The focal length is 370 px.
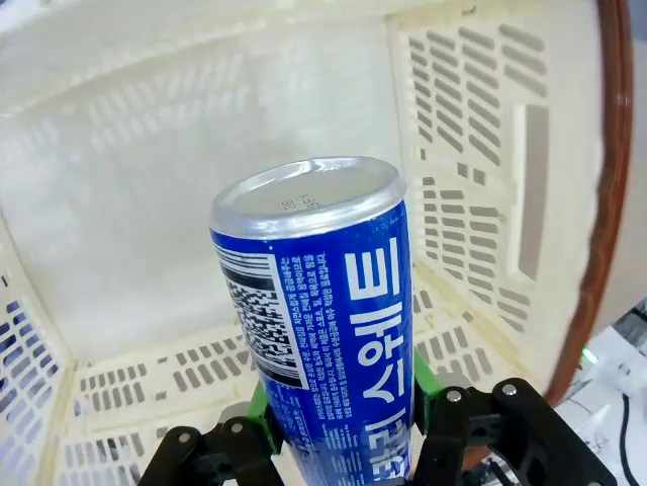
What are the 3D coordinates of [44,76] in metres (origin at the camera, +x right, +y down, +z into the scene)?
(-0.208, -0.128, 0.190)

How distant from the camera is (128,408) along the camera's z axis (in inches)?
9.60

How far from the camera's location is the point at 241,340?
301mm

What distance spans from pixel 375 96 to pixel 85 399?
35.8 centimetres

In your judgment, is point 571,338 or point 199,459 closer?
point 199,459

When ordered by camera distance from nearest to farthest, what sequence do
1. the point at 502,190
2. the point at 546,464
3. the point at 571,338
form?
the point at 546,464 < the point at 571,338 < the point at 502,190

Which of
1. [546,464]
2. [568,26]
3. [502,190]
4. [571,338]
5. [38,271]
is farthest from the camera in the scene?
[38,271]

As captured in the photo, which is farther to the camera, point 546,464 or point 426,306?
point 426,306

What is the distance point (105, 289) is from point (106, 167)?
10.5 centimetres

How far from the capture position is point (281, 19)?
9.08 inches

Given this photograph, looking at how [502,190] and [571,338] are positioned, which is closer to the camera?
[571,338]

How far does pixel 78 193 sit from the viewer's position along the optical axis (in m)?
0.24

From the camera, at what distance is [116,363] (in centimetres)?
28.9

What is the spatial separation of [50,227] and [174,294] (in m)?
0.12

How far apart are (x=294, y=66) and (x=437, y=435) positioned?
0.835 ft

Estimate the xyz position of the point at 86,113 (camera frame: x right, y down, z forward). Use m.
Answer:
(-0.177, -0.099, 0.216)

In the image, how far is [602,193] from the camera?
0.433 ft

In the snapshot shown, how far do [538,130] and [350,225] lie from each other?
145mm

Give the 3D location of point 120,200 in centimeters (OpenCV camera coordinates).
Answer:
(-15.9, -3.7, 25.2)

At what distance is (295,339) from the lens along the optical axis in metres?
0.09

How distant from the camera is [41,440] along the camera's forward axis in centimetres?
19.2

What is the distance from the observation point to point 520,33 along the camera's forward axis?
0.476 feet

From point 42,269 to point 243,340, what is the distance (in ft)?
0.62
